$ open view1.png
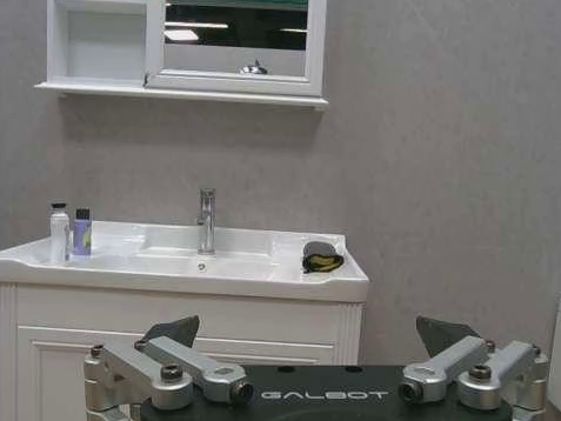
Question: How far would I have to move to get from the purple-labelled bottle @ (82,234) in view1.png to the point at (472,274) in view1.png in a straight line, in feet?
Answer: 3.7

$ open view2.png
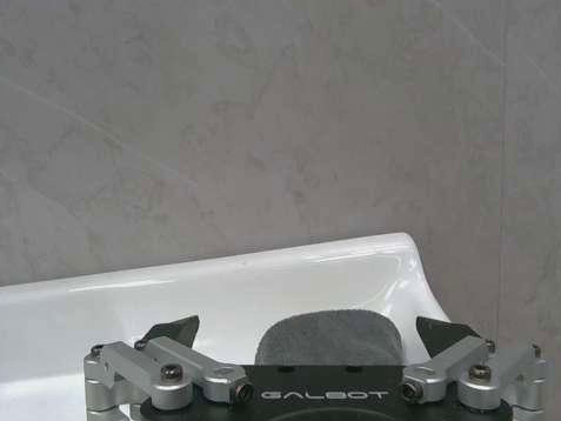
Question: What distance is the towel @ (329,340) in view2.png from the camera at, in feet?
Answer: 0.8

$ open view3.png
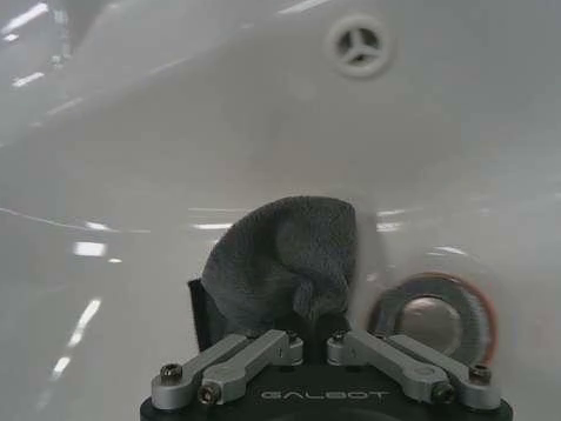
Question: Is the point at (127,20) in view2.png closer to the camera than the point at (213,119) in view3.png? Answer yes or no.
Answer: No

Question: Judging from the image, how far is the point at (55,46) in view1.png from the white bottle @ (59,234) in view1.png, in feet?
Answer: 1.9

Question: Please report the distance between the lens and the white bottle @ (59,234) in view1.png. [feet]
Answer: 3.4

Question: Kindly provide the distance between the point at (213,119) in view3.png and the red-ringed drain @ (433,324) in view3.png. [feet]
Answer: 0.5

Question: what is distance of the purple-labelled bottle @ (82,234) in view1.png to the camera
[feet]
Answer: 3.9

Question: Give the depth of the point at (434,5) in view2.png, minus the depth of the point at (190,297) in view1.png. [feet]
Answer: -2.0

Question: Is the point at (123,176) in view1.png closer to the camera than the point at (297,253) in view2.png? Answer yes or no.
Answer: No

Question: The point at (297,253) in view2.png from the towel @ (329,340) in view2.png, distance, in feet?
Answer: 0.3

